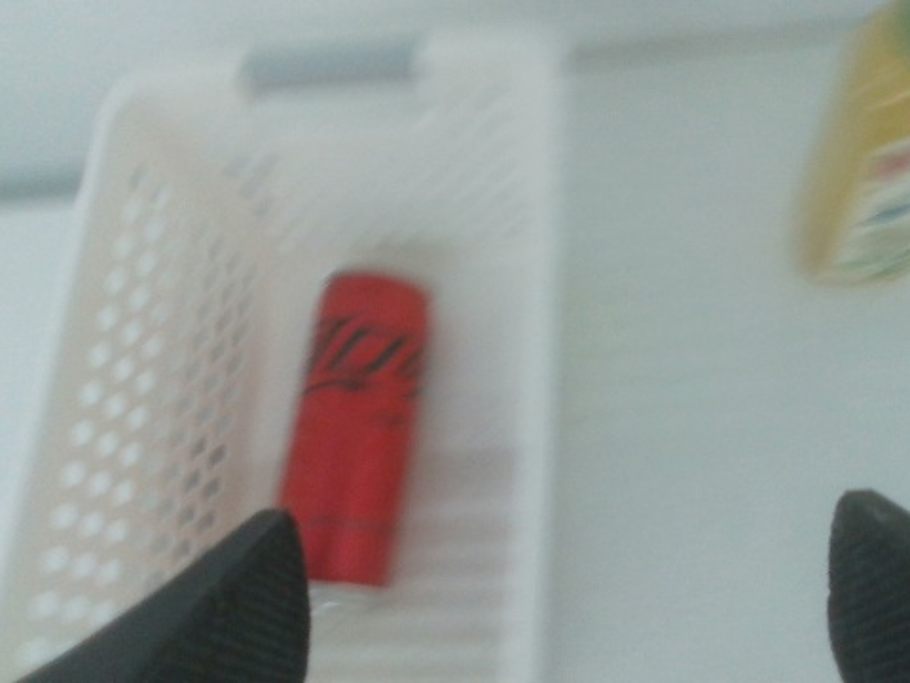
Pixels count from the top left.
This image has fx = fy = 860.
breadth of the red can:
1.9 inches.
the red can size along longest axis:
5.3 inches.
lens-to-red can distance:
14.0 inches.
